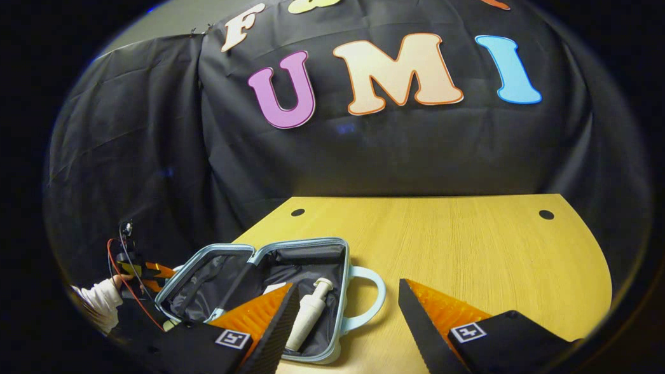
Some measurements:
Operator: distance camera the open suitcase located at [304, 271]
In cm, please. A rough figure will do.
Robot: 45
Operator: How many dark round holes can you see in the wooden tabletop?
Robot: Two holes
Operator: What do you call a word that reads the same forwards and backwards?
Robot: A palindrome
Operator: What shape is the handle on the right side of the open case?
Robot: The handle is a curved loop, like a letter D.
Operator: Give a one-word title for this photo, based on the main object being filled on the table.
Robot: Suitcase
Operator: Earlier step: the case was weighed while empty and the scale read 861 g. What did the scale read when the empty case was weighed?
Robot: The scale read 861 g.
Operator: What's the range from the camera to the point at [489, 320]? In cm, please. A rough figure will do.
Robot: 6
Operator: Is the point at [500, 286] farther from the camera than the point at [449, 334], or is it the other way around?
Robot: point at [500, 286]
